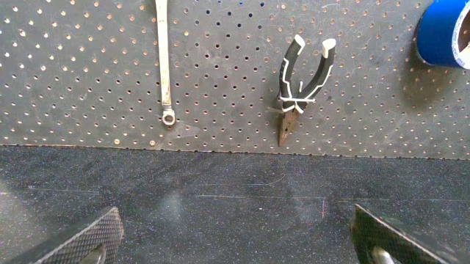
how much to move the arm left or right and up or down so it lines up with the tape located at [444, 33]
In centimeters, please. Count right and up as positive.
+23.6, +5.5

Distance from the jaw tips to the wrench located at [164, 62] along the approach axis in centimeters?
24.0

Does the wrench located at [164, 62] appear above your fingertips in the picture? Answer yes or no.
yes

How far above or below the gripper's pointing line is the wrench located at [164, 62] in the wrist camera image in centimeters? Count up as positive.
+1.8

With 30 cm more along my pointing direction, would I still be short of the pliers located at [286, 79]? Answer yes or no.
no

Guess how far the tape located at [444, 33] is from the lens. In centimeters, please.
27.7

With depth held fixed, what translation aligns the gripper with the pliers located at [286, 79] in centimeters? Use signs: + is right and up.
+5.4, +0.4

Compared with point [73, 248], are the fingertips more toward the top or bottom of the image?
top

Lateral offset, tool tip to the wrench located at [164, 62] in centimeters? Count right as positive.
-10.1

